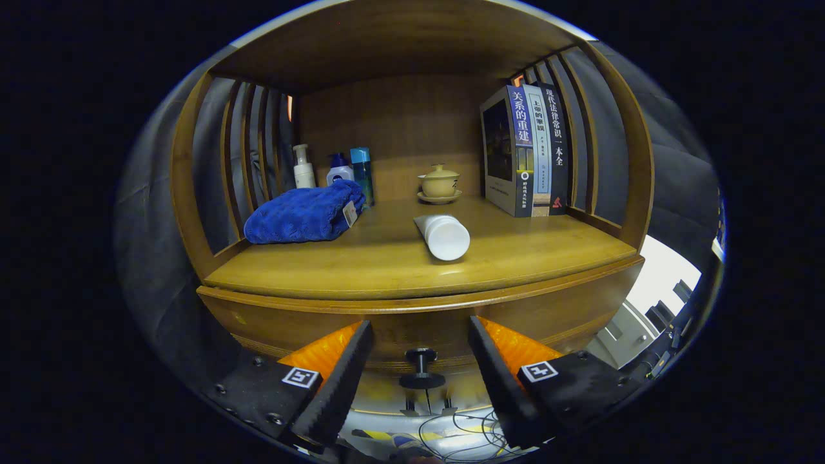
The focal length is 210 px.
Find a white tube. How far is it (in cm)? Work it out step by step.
Location: (443, 236)
Opposite edges: (425, 244), (464, 226)
Span in pixels = √((464 - 425)² + (244 - 226)²) = 43 px
Physical span ≈ 3.8 cm
Depth = focal length · physical span / span in pixels = 210 · 3.8 / 43 = 18.6 cm
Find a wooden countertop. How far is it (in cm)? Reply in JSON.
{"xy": [387, 265], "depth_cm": 18.8}
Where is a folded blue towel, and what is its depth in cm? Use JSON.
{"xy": [303, 220], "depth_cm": 24.6}
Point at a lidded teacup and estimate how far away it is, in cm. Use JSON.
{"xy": [440, 183], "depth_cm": 38.5}
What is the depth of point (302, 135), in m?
0.42
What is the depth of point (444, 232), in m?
0.18
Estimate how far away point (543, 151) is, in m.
0.25
